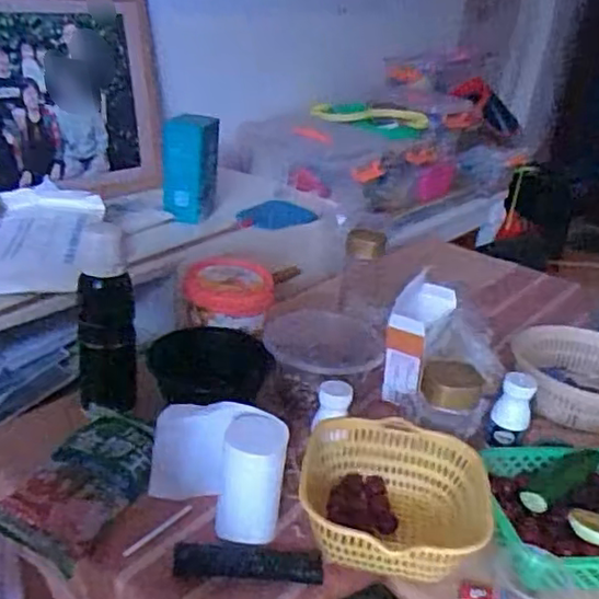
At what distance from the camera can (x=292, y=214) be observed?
141.8 cm

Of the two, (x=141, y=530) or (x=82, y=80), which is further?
(x=82, y=80)

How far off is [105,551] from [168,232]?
0.65 m

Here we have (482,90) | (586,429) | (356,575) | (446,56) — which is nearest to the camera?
(356,575)

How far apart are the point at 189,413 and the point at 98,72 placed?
812 millimetres

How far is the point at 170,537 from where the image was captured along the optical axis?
0.71 metres

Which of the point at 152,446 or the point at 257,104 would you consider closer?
the point at 152,446

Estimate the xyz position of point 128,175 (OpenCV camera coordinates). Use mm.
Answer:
(-338, -244, 1380)

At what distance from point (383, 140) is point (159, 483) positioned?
110.1cm

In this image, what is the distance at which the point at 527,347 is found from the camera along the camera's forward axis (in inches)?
44.25

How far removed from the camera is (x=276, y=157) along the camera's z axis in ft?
5.26

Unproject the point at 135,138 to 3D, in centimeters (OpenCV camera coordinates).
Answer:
(-32.4, -31.6, 138.0)

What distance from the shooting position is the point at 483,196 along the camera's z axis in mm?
2011

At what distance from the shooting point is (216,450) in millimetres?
758

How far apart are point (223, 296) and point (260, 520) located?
14.41 inches

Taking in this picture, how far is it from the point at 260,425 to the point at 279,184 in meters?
0.91

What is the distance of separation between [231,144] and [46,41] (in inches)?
20.43

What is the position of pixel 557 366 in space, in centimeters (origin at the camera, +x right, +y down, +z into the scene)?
(40.6, 10.6, 110.5)

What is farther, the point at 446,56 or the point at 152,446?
the point at 446,56

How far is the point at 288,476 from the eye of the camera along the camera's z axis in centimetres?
81.2

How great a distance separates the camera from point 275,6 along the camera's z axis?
5.145 ft

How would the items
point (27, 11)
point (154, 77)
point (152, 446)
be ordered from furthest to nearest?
point (154, 77) > point (27, 11) > point (152, 446)

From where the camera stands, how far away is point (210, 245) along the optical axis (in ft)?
3.96
